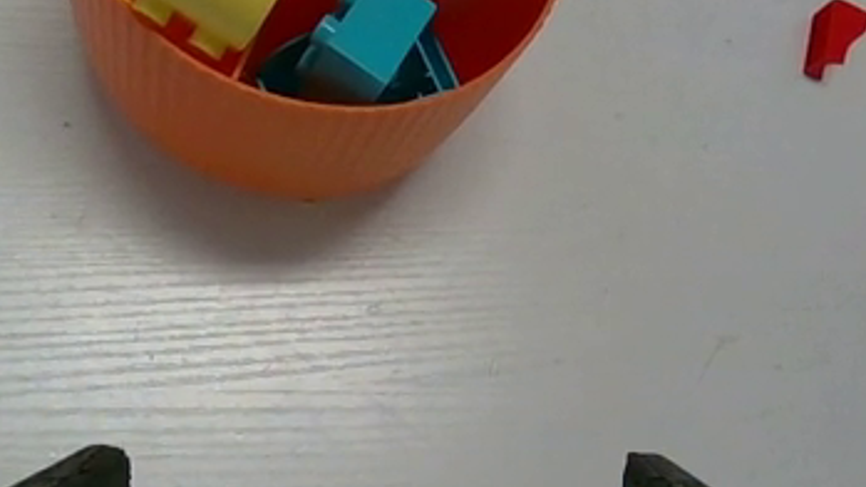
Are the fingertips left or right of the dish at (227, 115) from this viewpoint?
right

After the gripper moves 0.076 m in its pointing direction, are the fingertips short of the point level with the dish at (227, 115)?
yes

